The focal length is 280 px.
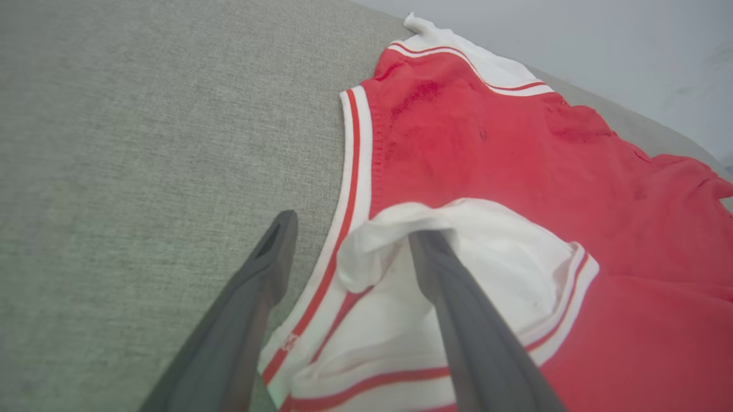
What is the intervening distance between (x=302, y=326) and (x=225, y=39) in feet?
0.59

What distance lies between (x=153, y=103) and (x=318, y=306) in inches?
4.95

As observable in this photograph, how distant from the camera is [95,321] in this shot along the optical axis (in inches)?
3.43

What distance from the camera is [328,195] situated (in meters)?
0.14

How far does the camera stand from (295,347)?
10.0 centimetres

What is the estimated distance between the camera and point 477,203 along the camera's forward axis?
0.14 m

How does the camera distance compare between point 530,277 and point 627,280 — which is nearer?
point 530,277

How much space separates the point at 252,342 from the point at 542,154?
0.714ft

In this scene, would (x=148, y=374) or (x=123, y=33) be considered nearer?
(x=148, y=374)

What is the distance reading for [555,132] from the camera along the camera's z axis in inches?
9.02

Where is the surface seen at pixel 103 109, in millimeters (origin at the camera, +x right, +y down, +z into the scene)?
(-121, -40, 126)

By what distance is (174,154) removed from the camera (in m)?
0.12

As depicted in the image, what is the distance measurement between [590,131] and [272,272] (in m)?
0.28

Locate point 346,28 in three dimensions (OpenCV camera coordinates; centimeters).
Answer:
(-1.6, -14.3, 23.9)

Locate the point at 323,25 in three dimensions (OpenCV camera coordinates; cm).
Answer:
(-3.4, -14.0, 23.0)

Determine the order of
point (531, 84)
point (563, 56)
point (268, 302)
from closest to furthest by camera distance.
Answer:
1. point (268, 302)
2. point (531, 84)
3. point (563, 56)

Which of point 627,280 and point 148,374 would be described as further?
point 627,280

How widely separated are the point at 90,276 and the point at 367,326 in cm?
9.8

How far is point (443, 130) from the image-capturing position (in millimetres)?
172

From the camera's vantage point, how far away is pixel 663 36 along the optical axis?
0.49 metres

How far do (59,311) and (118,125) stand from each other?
8.0 centimetres

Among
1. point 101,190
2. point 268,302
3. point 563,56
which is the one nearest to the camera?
point 268,302

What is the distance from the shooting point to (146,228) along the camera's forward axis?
106mm
